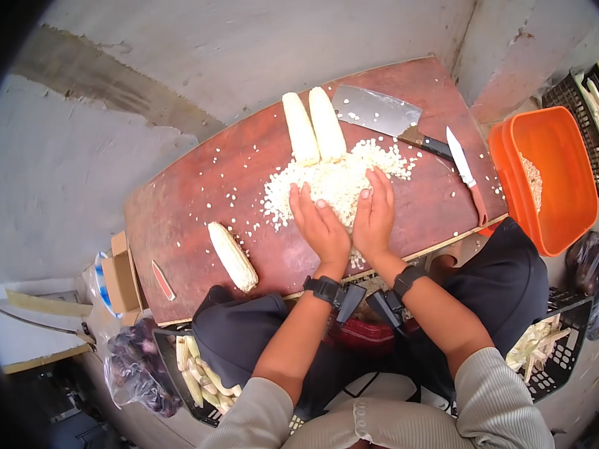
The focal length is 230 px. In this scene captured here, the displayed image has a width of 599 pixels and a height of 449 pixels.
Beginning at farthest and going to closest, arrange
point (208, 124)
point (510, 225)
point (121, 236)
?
1. point (121, 236)
2. point (208, 124)
3. point (510, 225)

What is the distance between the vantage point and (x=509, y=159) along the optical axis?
288mm

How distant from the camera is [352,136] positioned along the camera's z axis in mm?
412

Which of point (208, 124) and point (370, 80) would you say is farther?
point (208, 124)

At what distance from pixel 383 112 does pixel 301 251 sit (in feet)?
1.05

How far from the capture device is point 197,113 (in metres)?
0.42

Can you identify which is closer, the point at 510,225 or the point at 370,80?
the point at 510,225

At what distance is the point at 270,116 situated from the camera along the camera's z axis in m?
0.45

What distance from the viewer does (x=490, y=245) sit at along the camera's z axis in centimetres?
30.9

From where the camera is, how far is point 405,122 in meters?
0.38

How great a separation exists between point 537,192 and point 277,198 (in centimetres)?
78.8

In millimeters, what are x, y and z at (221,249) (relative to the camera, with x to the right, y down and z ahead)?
(-155, 48, 437)

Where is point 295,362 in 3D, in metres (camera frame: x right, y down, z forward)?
(-0.010, 0.201, 0.290)

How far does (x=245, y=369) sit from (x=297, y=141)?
399mm

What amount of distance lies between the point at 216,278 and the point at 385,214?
0.39 meters

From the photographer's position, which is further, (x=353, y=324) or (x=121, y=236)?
(x=121, y=236)

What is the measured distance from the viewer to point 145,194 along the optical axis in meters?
0.55

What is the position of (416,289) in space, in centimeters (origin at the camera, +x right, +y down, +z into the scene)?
(16.6, 9.4, 29.0)

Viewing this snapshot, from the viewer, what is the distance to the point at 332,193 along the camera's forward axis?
1.263 feet

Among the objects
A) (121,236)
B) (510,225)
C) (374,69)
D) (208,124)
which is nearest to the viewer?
(510,225)

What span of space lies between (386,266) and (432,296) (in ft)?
0.30

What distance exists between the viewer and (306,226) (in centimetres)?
37.2

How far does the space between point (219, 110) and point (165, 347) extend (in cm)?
79.4
